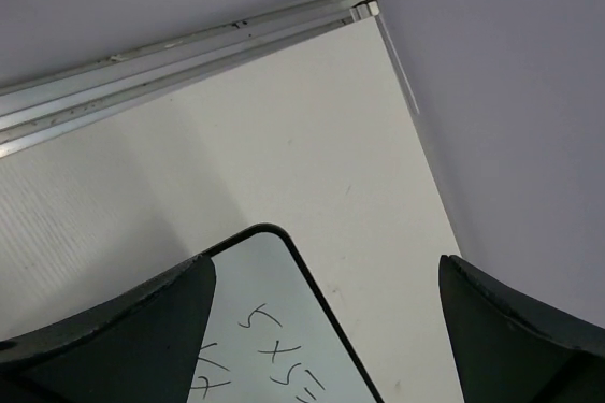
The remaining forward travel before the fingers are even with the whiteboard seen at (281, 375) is 3.2 centimeters.
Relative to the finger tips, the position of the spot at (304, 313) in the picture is lower.
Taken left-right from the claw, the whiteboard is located 4.4 centimeters to the left.
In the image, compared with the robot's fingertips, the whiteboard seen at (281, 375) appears lower.
